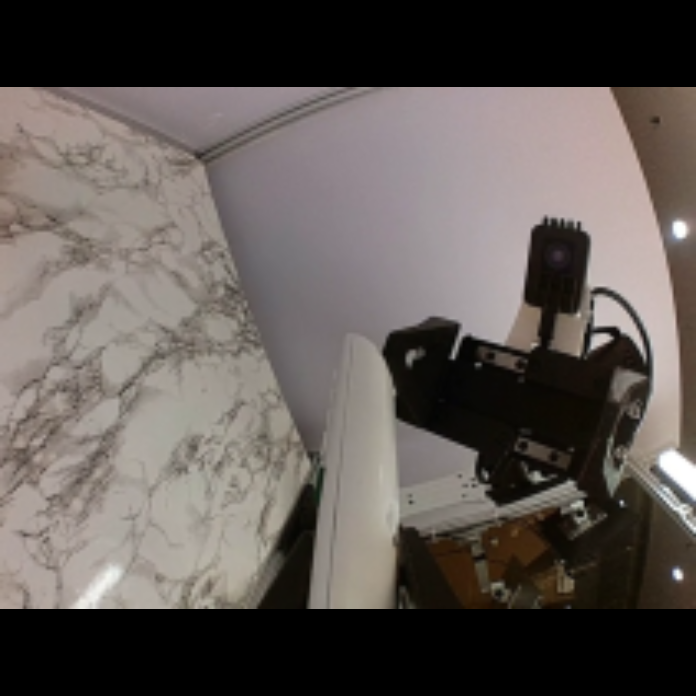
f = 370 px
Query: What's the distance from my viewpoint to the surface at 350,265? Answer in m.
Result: 0.714
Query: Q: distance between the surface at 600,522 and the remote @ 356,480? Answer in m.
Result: 0.948
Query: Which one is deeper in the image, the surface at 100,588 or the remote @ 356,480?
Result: surface at 100,588
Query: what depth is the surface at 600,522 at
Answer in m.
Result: 0.705
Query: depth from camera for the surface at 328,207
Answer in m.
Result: 0.697
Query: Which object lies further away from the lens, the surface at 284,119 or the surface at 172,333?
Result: surface at 284,119
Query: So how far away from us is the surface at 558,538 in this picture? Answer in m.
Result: 0.741
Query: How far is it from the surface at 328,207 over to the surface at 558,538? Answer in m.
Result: 0.939
